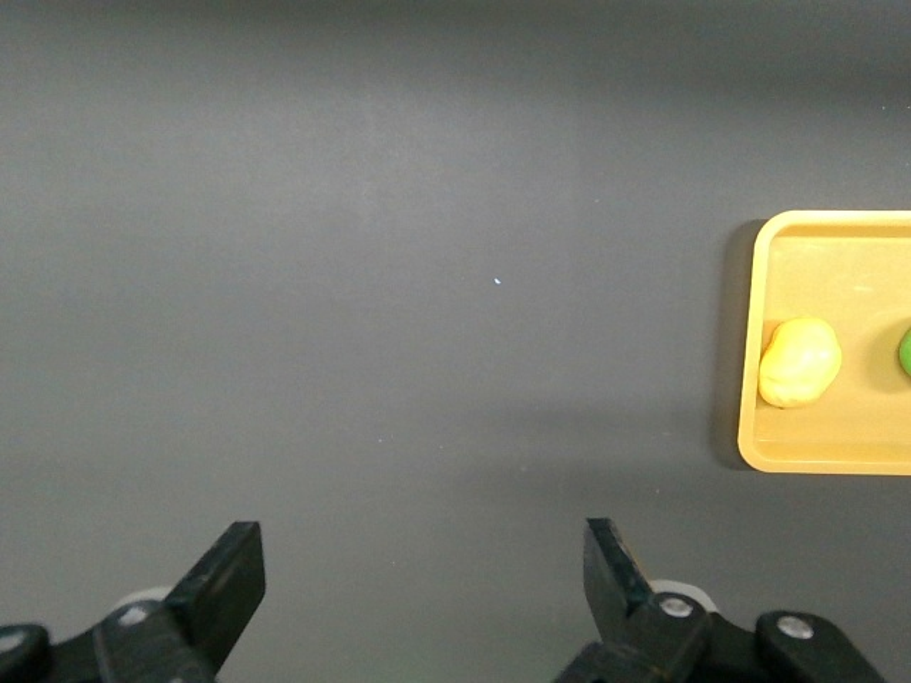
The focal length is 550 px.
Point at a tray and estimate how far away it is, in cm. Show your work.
Position in the image: (836, 266)
Opposite edges: (824, 211), (824, 473)
Apparent span = 473 - 211 = 262 px
True span: about 26.5 cm
Distance from the camera = focal length * true span / apparent span = 550 * 26.5 / 262 = 55.6 cm
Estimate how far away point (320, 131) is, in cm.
56.1
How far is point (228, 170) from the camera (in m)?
0.570
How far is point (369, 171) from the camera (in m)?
0.565
